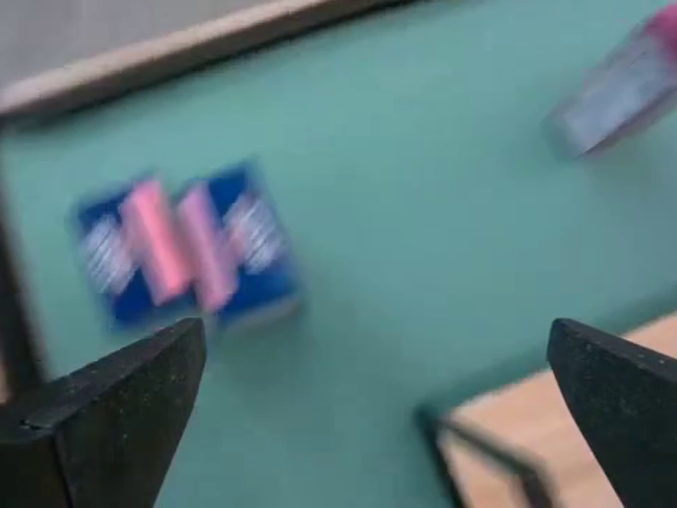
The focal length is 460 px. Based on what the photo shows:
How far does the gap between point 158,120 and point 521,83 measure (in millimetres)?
309

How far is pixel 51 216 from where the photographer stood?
363mm

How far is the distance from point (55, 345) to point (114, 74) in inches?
8.74

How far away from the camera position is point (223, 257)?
0.22 m

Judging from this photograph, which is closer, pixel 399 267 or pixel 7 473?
pixel 7 473

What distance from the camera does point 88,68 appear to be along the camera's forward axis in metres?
0.38

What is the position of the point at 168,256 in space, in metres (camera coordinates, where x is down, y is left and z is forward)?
(0.001, 0.083, 0.224)

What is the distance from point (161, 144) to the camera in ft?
1.24

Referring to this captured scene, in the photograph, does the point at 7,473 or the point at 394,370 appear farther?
the point at 394,370

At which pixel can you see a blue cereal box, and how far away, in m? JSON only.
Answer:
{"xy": [253, 246], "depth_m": 0.220}

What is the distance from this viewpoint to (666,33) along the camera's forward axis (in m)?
0.26

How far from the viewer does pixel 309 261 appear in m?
0.36

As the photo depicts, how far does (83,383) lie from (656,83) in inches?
13.04

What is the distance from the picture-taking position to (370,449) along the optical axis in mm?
334

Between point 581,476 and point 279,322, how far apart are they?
8.96 inches

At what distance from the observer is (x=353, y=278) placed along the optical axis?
36.1 cm

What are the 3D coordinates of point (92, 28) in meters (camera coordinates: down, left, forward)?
(-0.191, 0.210, 0.387)
